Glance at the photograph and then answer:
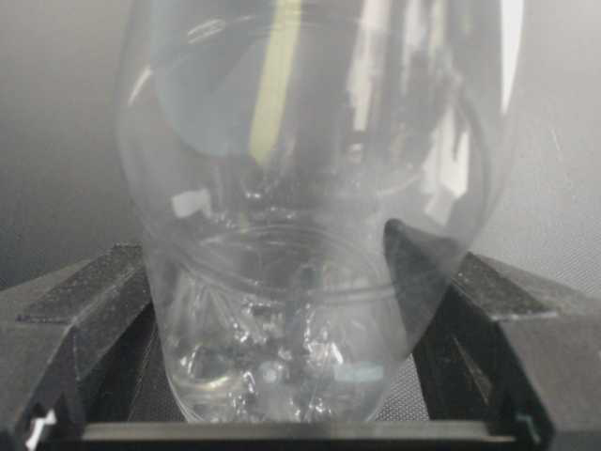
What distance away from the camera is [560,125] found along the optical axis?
19.4 centimetres

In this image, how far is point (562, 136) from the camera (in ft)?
0.63

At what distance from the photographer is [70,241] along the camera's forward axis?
16.2cm

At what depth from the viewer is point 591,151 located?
0.622 ft

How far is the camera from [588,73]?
0.20 m

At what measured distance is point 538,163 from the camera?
0.617 feet

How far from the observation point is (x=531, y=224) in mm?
178

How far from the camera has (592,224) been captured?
0.584 feet
